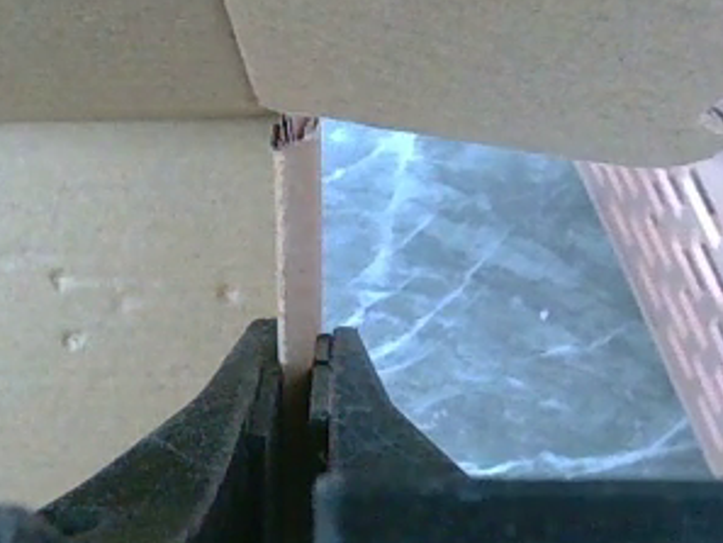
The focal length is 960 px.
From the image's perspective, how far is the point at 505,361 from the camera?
0.985ft

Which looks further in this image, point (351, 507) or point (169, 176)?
point (169, 176)

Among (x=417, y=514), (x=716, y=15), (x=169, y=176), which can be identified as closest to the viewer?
(x=417, y=514)

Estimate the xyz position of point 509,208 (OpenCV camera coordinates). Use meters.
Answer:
(0.048, -0.021, 0.313)

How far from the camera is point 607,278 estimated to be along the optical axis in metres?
0.299

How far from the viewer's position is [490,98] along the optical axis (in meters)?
0.100

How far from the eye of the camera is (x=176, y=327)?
0.611 ft

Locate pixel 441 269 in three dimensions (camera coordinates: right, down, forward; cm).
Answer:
(2.6, -0.1, 31.3)

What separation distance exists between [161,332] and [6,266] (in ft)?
0.107

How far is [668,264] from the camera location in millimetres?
234

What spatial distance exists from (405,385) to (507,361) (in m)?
0.033

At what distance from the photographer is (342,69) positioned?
3.96 inches

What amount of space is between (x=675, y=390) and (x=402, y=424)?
199 millimetres

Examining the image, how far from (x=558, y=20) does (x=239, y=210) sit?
11.0 cm

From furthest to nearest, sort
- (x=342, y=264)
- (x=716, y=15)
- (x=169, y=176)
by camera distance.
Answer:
(x=342, y=264) > (x=169, y=176) > (x=716, y=15)

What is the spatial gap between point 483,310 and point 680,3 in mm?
231

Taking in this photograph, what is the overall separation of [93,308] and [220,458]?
96mm

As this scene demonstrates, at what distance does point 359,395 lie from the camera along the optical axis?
0.390 ft

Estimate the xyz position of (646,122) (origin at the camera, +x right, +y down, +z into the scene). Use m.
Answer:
(0.029, -0.015, 0.099)

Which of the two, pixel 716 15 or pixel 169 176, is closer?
pixel 716 15

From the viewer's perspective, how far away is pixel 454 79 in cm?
9.8

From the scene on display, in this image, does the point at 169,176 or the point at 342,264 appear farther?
the point at 342,264

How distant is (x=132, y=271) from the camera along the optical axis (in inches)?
7.26
